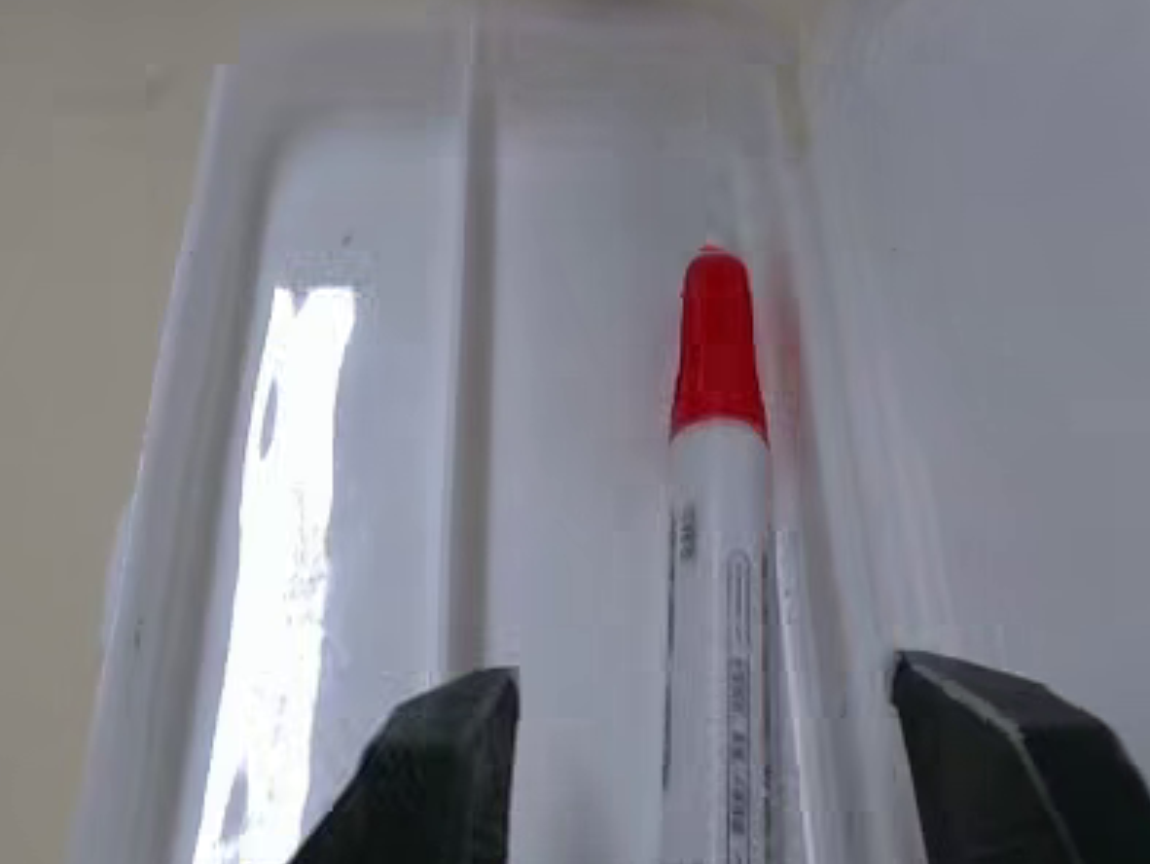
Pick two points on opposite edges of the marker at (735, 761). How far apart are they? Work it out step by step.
Physical size ≈ 1.2 cm
Edge pixels: (664, 761), (774, 761)
Size in the image = 774 − 664 = 110 px
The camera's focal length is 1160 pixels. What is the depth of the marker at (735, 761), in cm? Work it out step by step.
Distance = focal length × physical size / size in the image = 1160 × 1.2 / 110 = 12.7 cm
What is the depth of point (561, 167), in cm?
18.4
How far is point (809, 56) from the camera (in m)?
0.186
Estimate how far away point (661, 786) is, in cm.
13.0
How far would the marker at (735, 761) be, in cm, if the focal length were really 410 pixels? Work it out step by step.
Distance = focal length × physical size / size in the image = 410 × 1.2 / 110 = 4.5 cm
